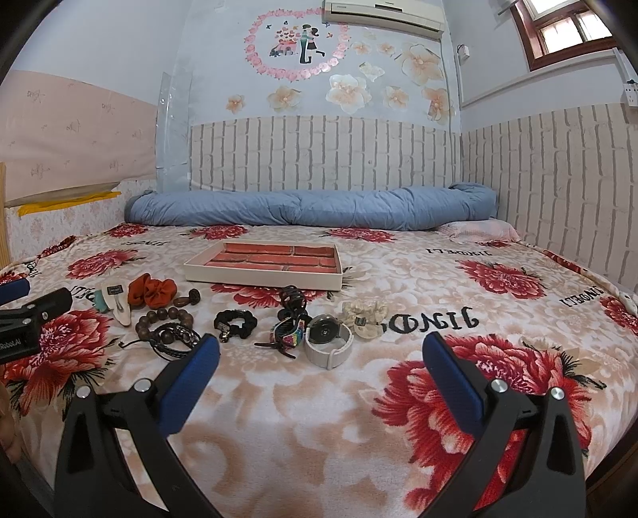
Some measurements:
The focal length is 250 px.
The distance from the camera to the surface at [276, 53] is 1178 millimeters.
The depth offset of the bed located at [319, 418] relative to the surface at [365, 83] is -1074 millimeters.
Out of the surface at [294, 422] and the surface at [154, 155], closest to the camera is the surface at [294, 422].
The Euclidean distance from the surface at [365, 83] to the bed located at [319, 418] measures 1697 millimeters.
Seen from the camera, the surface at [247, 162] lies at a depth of 1421 millimeters.
